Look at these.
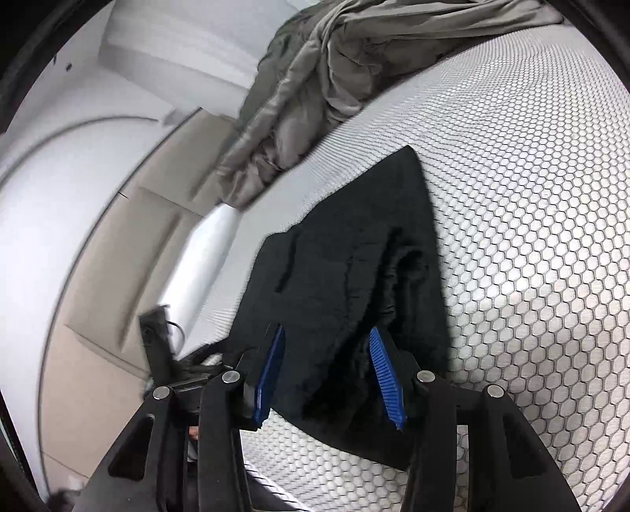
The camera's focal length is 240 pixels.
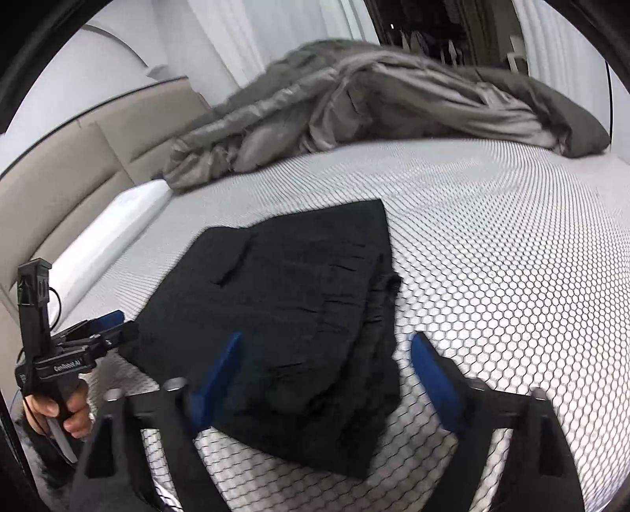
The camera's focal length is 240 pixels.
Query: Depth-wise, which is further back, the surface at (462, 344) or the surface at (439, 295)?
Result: surface at (439, 295)
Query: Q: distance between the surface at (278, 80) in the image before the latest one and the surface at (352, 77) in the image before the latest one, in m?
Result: 0.203
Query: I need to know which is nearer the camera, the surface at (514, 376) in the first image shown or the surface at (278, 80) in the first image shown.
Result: surface at (514, 376) in the first image shown
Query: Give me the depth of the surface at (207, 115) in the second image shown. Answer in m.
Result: 0.561
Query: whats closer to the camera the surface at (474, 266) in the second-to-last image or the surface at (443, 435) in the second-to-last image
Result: surface at (443, 435) in the second-to-last image
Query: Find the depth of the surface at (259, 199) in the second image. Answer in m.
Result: 0.510
